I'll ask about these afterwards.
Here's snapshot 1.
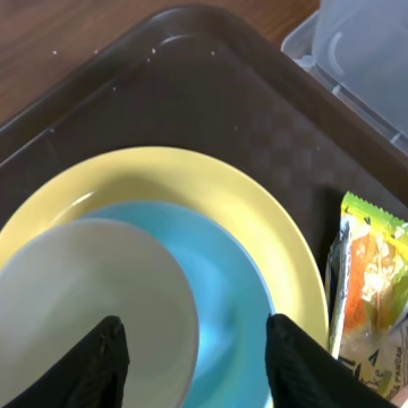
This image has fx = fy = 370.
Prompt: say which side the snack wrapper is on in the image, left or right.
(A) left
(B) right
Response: B

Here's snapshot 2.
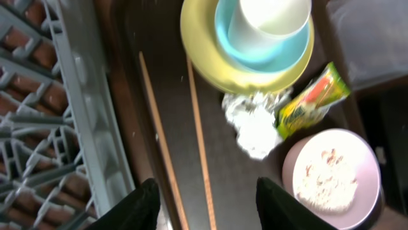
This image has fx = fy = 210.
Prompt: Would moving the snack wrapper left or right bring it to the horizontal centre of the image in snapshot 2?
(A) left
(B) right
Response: A

